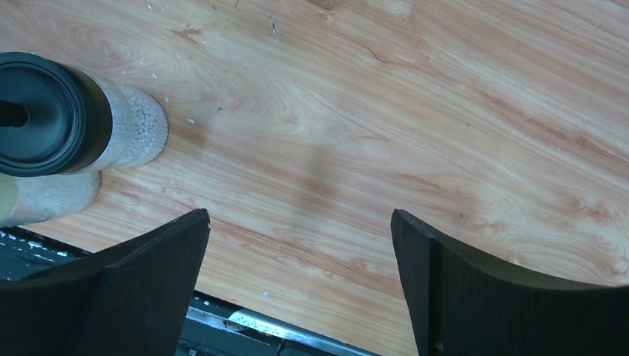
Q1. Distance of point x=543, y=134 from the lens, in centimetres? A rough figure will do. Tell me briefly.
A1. Point x=543, y=134 is at a depth of 29 centimetres.

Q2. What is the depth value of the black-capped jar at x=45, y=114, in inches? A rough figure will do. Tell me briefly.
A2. The black-capped jar at x=45, y=114 is at a depth of 6 inches.

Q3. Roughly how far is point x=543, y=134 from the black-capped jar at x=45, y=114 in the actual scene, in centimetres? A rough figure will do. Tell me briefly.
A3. The vector from point x=543, y=134 to the black-capped jar at x=45, y=114 has a length of 37 centimetres.

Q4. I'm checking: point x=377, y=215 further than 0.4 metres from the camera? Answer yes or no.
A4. No

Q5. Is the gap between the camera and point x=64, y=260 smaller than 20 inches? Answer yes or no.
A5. Yes

